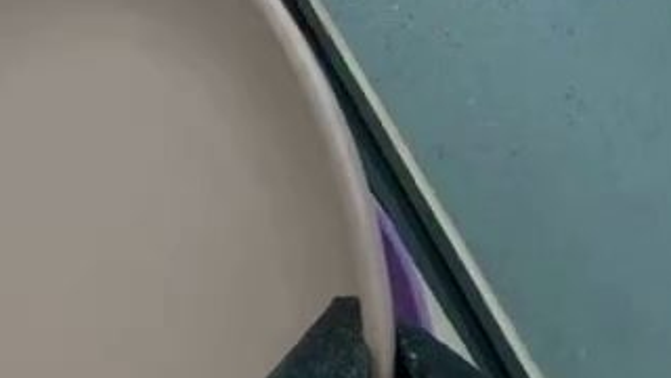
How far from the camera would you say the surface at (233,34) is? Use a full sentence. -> The z-distance from the camera to the surface at (233,34) is 11.7 centimeters.
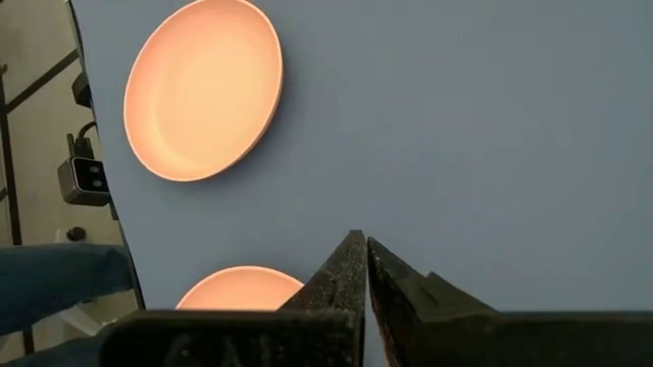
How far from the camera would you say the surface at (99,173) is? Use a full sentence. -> The z-distance from the camera to the surface at (99,173) is 36.3 centimeters.
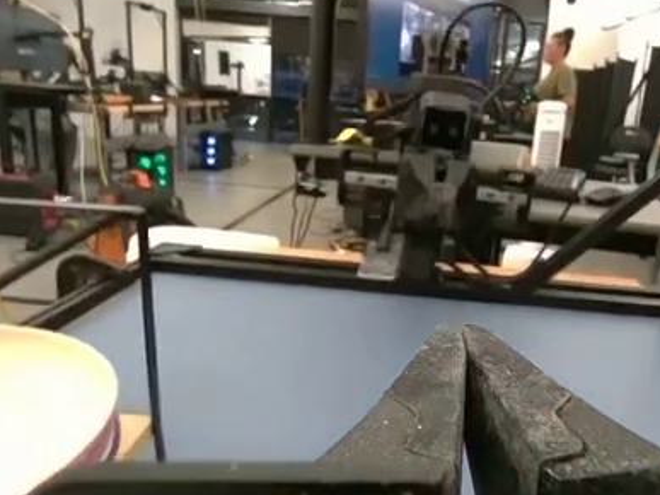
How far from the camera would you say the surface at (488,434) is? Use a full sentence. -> The z-distance from the camera to the surface at (488,434) is 7.7 centimeters.
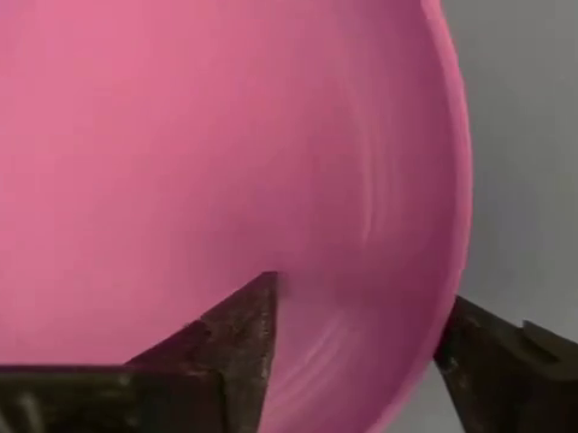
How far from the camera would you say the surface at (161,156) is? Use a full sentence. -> The z-distance from the camera to the surface at (161,156) is 10.9 centimeters.
